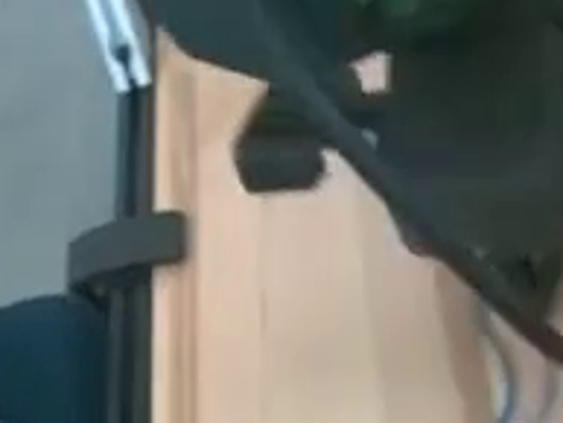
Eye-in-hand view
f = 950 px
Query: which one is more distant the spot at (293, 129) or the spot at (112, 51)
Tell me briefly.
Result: The spot at (112, 51) is more distant.
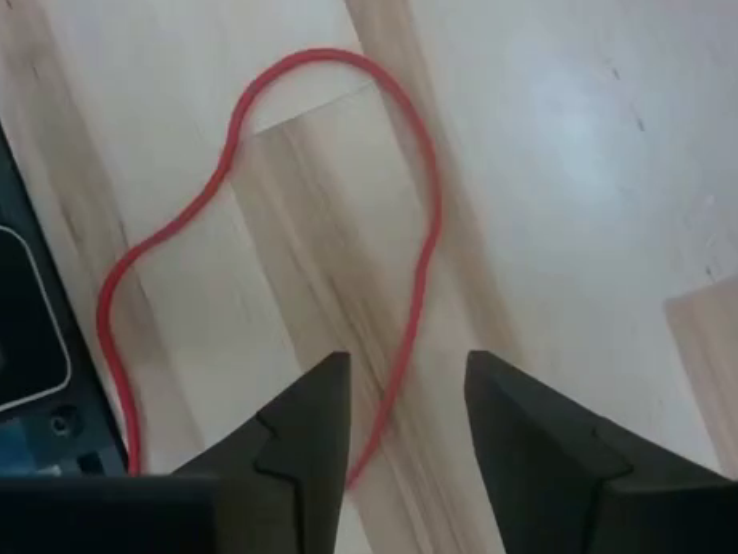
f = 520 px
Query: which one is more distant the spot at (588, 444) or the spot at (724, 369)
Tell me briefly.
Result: The spot at (724, 369) is more distant.
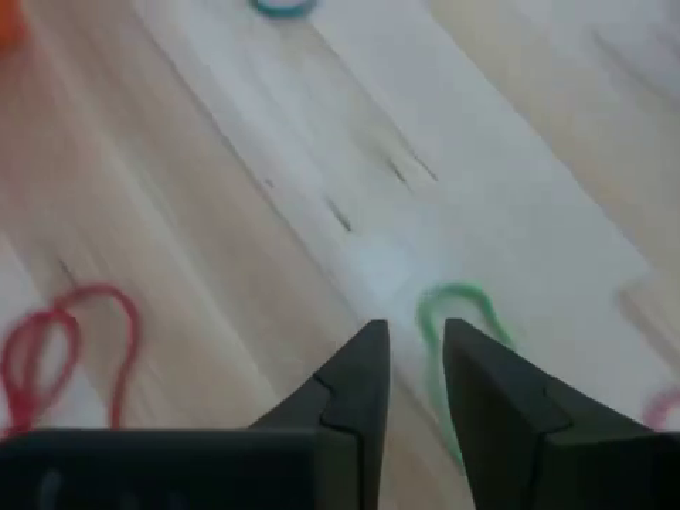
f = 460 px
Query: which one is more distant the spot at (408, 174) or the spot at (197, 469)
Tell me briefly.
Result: The spot at (408, 174) is more distant.
